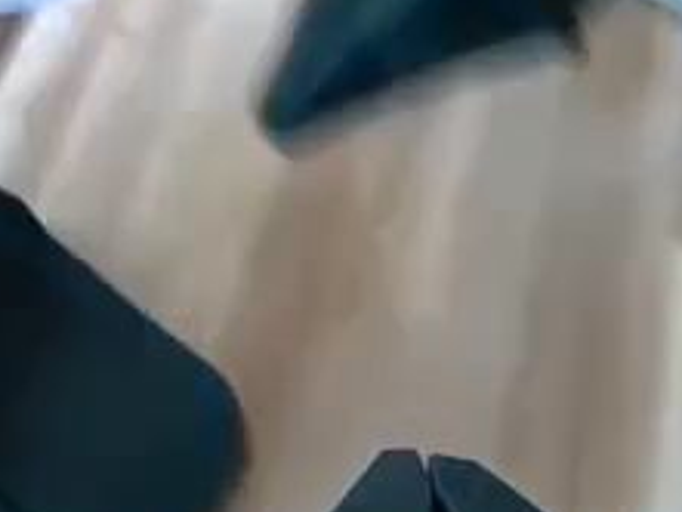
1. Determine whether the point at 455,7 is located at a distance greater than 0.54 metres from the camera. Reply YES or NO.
NO.
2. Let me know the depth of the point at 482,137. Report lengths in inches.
17.2
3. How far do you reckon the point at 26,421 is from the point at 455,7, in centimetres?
20.9
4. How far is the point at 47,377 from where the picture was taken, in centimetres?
35.6
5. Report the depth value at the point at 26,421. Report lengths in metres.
0.347
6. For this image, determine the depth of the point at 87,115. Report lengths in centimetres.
46.6
